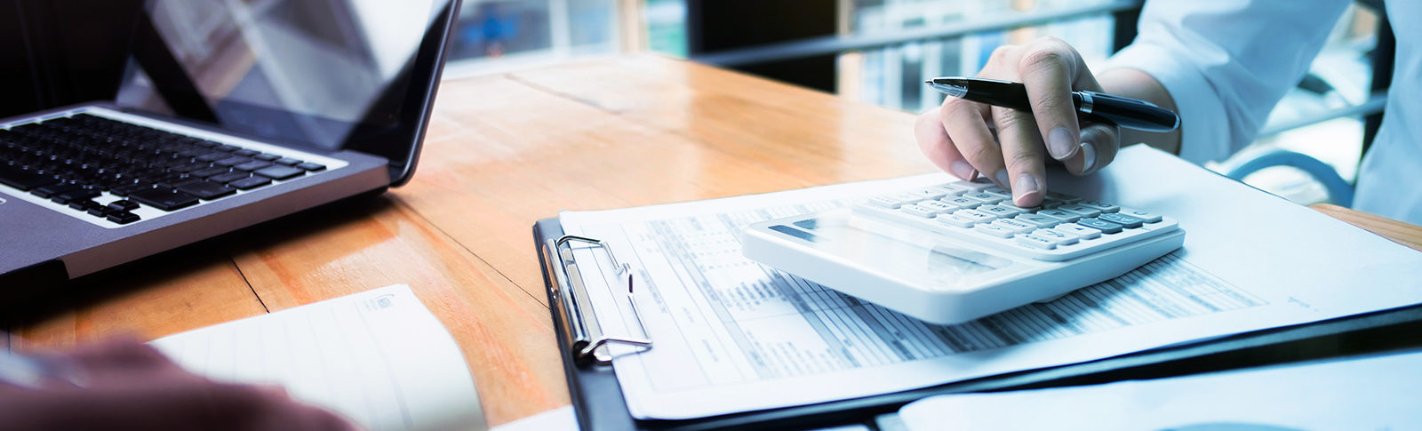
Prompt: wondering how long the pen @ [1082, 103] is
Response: Approximately 14.7 centimetres.

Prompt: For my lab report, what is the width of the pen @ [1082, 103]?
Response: Approximately 1.2 centimetres.

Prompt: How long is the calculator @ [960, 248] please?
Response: Approximately 19.7 centimetres.

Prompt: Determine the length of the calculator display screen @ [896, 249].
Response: Approximately 10.6 centimetres.

